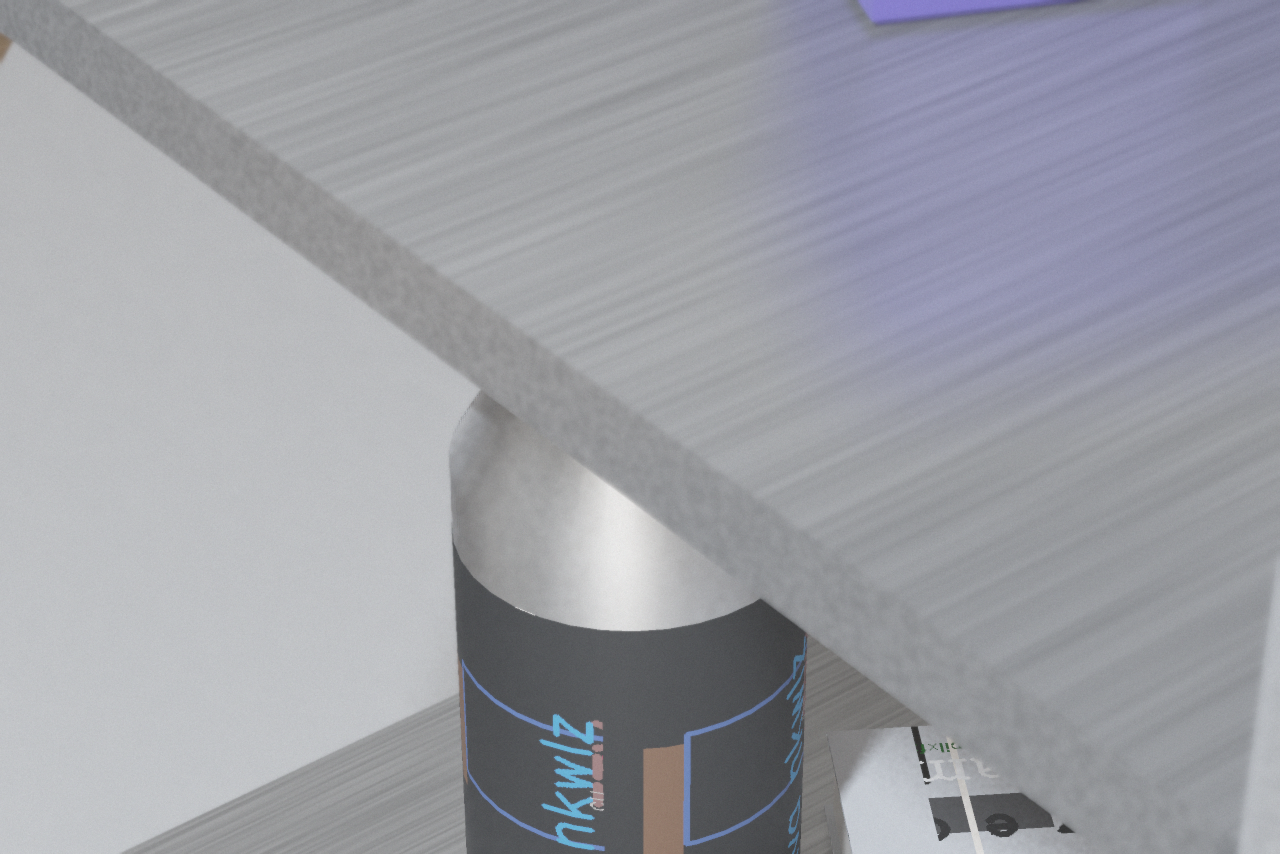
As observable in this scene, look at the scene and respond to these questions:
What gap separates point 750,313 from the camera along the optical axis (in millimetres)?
305

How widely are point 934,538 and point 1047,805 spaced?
27 millimetres

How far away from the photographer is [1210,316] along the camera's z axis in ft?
0.997

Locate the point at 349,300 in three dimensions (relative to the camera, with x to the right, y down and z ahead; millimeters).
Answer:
(-113, -49, 1217)

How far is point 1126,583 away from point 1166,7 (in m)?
0.111

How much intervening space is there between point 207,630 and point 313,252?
0.726 m

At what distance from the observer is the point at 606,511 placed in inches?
19.39

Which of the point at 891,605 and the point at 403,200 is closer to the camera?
the point at 891,605

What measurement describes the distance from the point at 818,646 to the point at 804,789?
0.045m

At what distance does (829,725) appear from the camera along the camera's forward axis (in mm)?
619

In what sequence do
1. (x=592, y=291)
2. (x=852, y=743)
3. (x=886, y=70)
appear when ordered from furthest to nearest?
(x=852, y=743)
(x=886, y=70)
(x=592, y=291)

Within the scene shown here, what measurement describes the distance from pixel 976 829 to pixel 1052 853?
0.048 feet

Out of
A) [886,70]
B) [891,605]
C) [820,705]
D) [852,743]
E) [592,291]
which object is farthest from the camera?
[820,705]

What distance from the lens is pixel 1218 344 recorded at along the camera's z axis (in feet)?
0.984

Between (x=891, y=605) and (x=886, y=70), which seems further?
(x=886, y=70)

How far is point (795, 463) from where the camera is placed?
28.4cm

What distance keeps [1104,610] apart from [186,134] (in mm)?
130

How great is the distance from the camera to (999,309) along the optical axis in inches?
12.02

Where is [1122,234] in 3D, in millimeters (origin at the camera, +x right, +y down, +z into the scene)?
(49, -19, 317)

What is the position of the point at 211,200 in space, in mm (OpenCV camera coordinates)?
(-175, -93, 1282)

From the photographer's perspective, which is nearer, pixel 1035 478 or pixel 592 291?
pixel 1035 478

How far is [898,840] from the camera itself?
1.845ft

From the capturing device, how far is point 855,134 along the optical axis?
335mm
